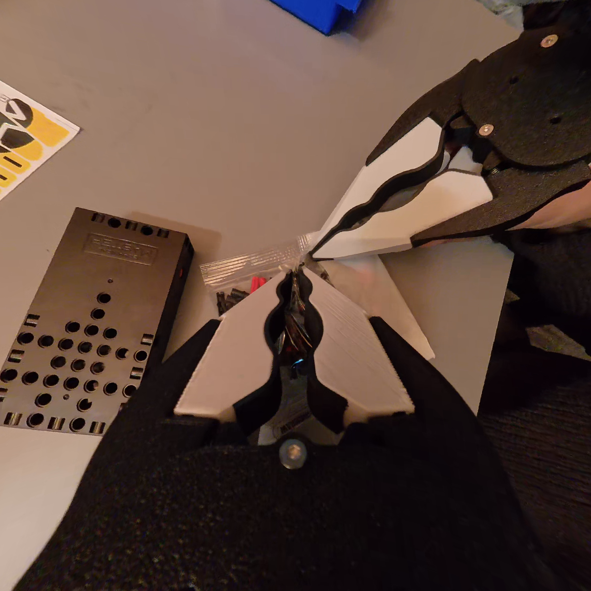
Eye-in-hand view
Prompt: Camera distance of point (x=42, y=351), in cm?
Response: 11.2

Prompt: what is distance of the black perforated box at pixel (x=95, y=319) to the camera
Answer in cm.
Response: 12.0

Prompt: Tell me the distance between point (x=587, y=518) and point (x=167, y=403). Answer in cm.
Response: 24.0

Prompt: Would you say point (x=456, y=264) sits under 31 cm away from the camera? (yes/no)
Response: Yes.

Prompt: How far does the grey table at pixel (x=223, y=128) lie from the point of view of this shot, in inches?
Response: 7.5

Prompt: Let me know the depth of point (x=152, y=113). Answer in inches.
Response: 7.1

